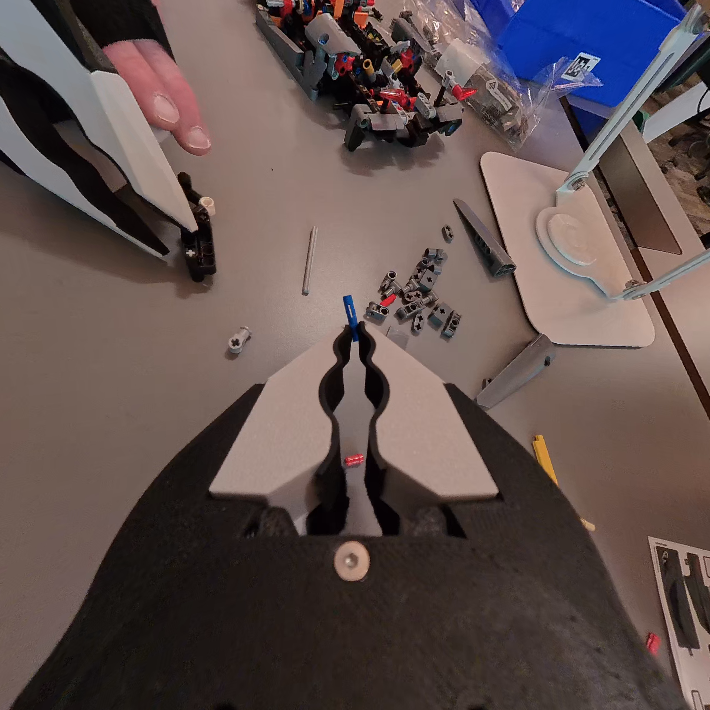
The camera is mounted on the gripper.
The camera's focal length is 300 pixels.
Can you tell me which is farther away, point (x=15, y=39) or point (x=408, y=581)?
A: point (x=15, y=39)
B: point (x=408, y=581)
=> A: point (x=15, y=39)
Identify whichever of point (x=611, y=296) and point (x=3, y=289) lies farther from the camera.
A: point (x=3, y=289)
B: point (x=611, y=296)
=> B: point (x=611, y=296)
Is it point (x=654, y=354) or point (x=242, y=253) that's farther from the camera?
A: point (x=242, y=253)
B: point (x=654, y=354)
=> B: point (x=654, y=354)
